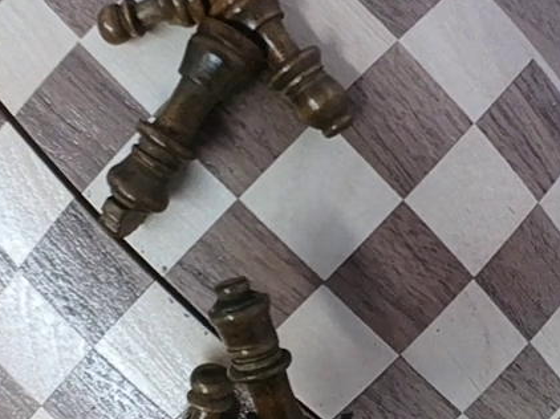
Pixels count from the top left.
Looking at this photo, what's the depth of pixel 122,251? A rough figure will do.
Around 4 inches
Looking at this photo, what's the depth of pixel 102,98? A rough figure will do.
Around 4 inches
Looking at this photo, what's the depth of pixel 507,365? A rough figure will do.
Around 5 inches
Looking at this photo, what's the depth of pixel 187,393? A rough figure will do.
Around 4 inches
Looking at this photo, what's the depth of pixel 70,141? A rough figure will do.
Around 4 inches
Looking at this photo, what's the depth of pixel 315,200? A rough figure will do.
Around 5 inches
